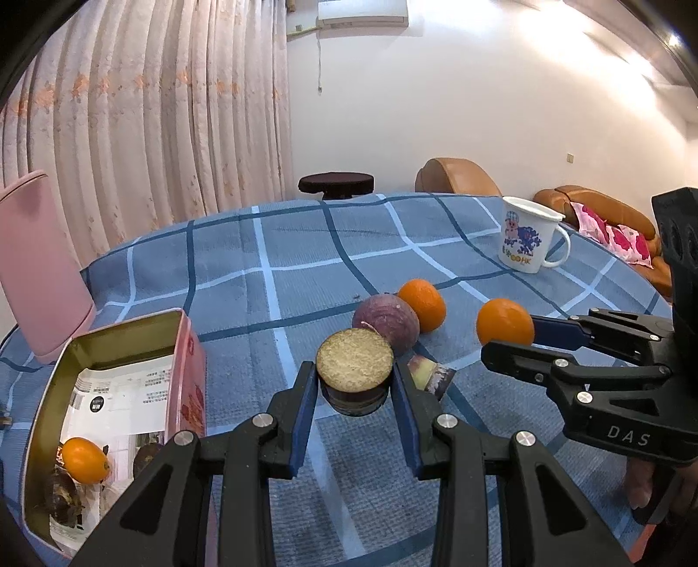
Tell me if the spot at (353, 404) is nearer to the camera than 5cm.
No
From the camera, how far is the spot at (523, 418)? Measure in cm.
15.2cm
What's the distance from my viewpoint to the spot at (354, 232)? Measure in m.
0.387m
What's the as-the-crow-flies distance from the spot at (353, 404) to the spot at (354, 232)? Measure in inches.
12.3in
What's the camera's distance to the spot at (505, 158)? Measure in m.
2.029m
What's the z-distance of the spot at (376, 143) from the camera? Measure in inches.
86.0in
